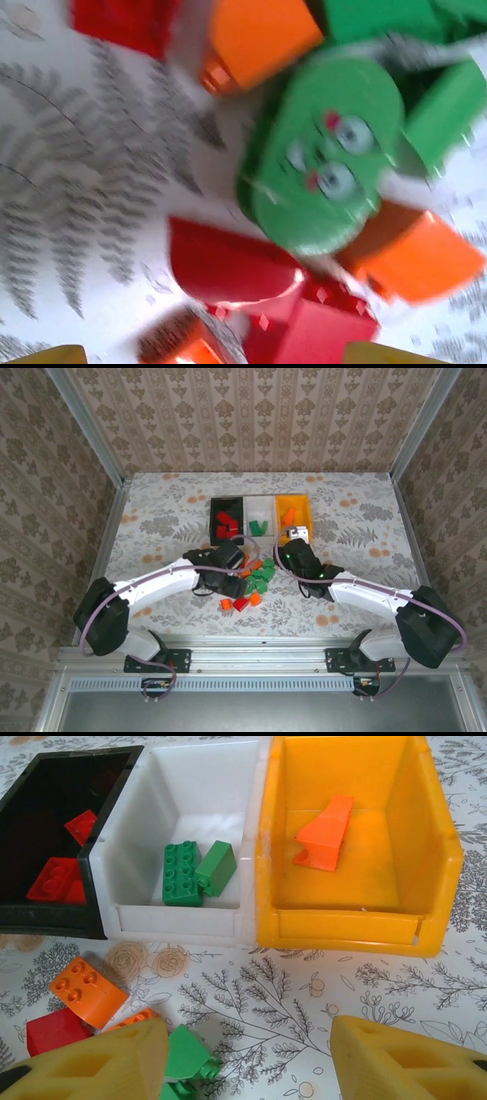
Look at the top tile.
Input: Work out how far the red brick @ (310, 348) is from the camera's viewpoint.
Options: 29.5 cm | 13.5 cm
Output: 13.5 cm
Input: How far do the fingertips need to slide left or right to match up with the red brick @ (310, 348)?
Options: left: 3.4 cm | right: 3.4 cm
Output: right: 3.4 cm
